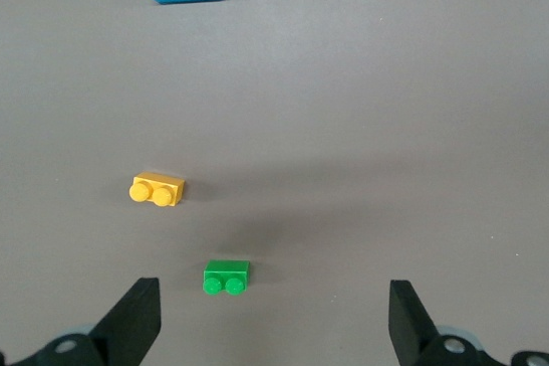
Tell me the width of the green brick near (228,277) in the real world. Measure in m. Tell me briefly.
The breadth of the green brick near (228,277) is about 0.064 m.
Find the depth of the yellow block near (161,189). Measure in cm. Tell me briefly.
From where the picture was taken, the yellow block near (161,189) is about 53.7 cm away.
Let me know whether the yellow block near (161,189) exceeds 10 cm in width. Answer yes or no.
no
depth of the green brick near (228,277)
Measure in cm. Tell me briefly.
In this image, the depth of the green brick near (228,277) is roughly 56.9 cm.
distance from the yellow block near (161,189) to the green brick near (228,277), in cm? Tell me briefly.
Going straight from the yellow block near (161,189) to the green brick near (228,277) covers 16.1 cm.
